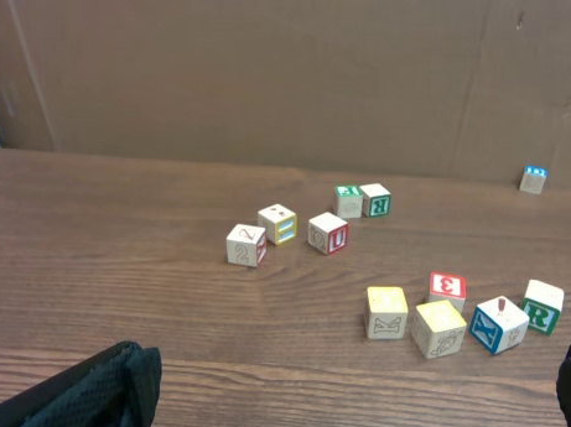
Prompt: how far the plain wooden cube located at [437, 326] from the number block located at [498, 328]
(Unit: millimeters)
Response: approximately 49 millimeters

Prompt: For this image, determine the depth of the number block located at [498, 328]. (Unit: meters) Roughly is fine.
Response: approximately 0.31 meters

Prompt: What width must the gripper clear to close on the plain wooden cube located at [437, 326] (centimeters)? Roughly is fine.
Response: approximately 4 centimeters

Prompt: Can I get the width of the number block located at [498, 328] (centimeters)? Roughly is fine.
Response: approximately 4 centimeters

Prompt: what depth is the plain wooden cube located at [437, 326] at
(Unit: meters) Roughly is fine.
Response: approximately 0.30 meters

